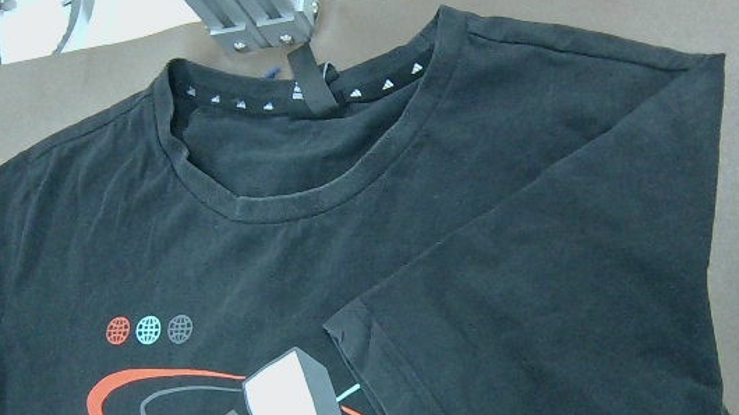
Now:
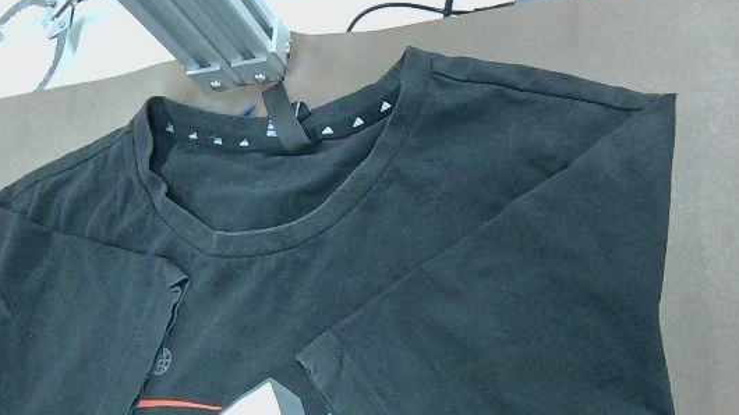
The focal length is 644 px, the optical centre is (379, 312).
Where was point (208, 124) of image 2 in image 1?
[231, 87]
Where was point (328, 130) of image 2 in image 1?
[356, 92]
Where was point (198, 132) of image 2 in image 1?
[221, 96]
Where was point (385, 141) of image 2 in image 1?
[416, 104]
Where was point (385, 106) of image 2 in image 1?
[416, 68]
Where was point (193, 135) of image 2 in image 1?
[215, 99]
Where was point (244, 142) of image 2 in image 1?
[269, 106]
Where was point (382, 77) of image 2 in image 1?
[414, 38]
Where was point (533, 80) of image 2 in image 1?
[573, 40]
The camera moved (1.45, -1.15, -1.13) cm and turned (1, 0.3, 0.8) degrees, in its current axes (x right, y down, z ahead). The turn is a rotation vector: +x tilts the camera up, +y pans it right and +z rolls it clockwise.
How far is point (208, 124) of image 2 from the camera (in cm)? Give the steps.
Match in image 1: (231, 87)
Lens distortion: small
Without the rotation = (231, 87) rotated by (-1, -0.3, -0.8) degrees = (225, 101)
Parallax in y = 101 - 124 = -23 px
Pixels from centre = 101 - 312 = -211 px
Depth = (focal length * move down - pixels from centre * move ahead) / parallax = (644 * (-1.15) - (-211) * (-1.13)) / (-23) = (-740.6 - 238.43) / (-23) = -979.03 / (-23) = 42.6 cm
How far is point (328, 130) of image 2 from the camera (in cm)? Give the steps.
Match in image 1: (356, 92)
Lens distortion: small
Without the rotation = (356, 92) rotated by (-1, -0.3, -0.8) degrees = (350, 105)
Parallax in y = 105 - 130 = -25 px
Pixels from centre = 105 - 312 = -207 px
Depth = (focal length * move down - pixels from centre * move ahead) / parallax = (644 * (-1.15) - (-207) * (-1.13)) / (-25) = (-740.6 - 233.91) / (-25) = -974.51 / (-25) = 39.0 cm
